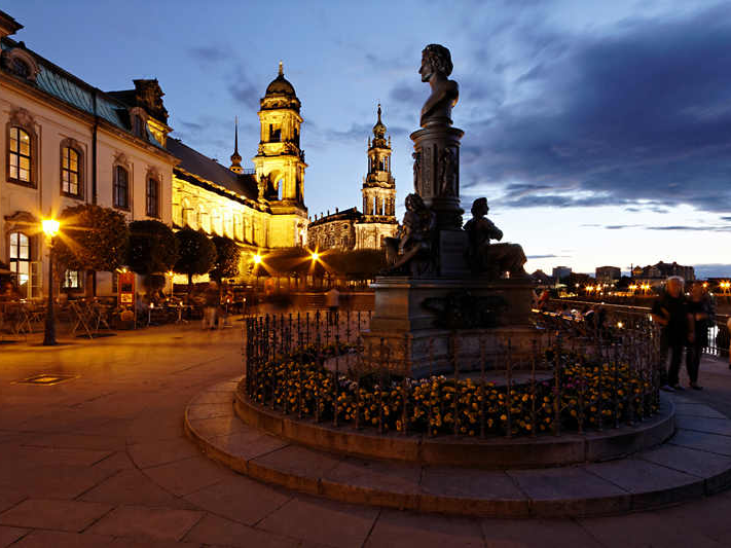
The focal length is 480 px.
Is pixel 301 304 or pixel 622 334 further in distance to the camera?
pixel 301 304

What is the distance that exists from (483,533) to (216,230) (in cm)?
5969

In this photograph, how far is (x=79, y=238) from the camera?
1973 cm

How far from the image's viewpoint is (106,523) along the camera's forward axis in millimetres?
3480

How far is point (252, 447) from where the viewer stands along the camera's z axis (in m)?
4.72

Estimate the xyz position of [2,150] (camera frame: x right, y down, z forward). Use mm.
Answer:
(-15888, -5402, 20903)

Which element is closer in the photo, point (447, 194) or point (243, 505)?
point (243, 505)

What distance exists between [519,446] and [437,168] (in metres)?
5.01

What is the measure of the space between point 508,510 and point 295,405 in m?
2.53

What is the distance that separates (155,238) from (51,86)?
30.2 ft

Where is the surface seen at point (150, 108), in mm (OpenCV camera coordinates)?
(-17886, -13781, 39787)

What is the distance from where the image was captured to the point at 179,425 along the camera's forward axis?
5844 mm

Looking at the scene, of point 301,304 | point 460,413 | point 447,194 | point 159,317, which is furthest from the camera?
point 301,304

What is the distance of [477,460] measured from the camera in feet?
13.8

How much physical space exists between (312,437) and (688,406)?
15.9ft

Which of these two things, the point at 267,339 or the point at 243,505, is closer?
the point at 243,505

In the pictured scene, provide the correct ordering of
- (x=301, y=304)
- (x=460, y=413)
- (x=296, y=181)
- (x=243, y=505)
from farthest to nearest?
(x=296, y=181) → (x=301, y=304) → (x=460, y=413) → (x=243, y=505)

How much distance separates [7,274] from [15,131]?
7.18m

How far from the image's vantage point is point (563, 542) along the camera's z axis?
3.24 metres

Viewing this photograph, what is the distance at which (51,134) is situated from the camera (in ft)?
78.9

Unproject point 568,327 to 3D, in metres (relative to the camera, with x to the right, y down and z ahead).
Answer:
(5.15, 1.36, 12.19)

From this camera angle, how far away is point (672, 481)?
12.7ft

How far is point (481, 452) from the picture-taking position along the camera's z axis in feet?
13.8
